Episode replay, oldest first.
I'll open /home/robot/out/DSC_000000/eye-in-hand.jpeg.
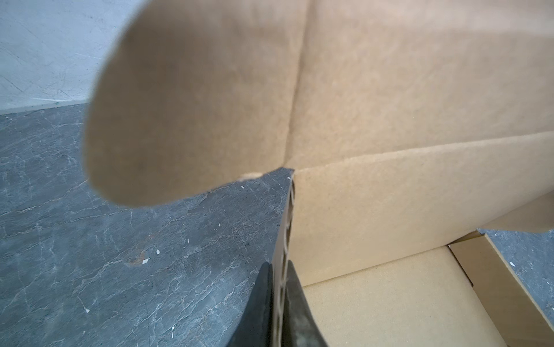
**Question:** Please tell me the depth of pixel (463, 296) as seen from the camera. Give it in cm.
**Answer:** 24.0 cm

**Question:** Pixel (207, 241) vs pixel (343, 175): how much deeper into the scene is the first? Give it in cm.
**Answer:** 17.5 cm

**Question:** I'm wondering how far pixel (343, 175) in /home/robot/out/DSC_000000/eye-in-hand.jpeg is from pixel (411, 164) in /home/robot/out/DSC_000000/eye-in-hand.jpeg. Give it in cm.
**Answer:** 2.7 cm

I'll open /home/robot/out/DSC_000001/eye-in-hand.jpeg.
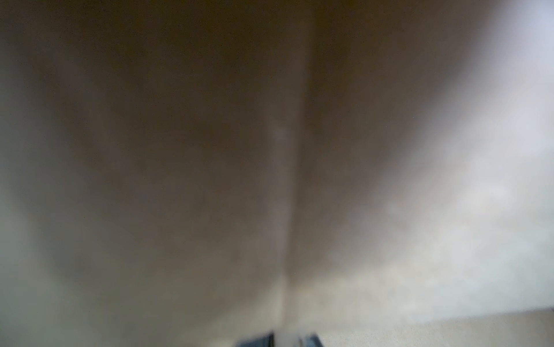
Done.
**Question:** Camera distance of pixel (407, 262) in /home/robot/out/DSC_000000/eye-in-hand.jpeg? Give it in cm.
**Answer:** 25.6 cm

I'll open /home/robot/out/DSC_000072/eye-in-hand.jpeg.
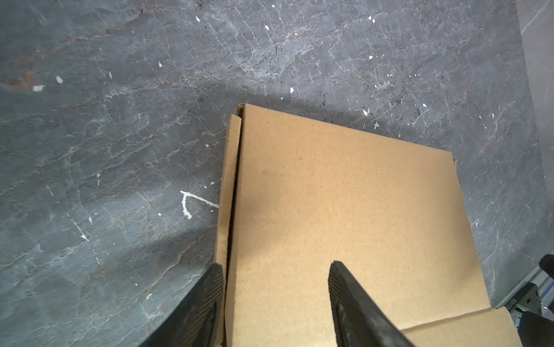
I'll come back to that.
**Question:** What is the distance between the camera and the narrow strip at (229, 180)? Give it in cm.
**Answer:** 13.9 cm

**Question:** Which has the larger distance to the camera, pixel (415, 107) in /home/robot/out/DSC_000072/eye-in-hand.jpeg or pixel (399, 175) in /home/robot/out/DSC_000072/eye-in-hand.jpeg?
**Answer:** pixel (415, 107) in /home/robot/out/DSC_000072/eye-in-hand.jpeg

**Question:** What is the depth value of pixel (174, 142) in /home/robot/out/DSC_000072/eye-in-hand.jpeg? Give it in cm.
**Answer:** 17.9 cm

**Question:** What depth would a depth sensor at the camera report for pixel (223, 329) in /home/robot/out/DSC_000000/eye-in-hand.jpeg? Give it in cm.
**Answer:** 20.0 cm

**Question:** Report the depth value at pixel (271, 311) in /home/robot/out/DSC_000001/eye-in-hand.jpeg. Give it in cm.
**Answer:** 6.7 cm

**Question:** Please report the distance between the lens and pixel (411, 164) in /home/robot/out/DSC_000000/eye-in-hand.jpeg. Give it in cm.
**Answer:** 7.1 cm

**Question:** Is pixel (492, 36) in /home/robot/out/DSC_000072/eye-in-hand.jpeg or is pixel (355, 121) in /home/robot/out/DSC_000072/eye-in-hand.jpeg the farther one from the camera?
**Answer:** pixel (492, 36) in /home/robot/out/DSC_000072/eye-in-hand.jpeg

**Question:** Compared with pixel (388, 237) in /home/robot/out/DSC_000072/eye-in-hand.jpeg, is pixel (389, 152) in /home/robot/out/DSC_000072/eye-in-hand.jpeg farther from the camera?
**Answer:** yep

